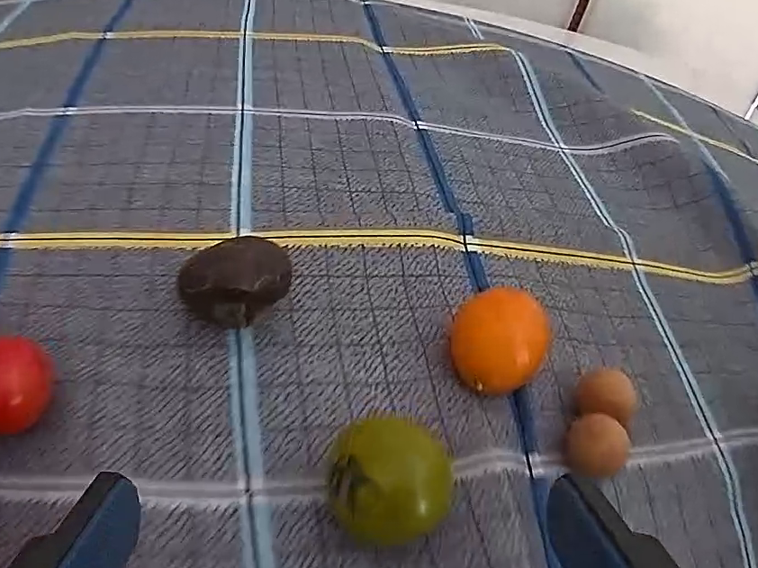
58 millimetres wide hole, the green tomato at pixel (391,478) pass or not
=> yes
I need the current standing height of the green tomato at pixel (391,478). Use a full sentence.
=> In this pose, the height of the green tomato at pixel (391,478) is 31 millimetres.
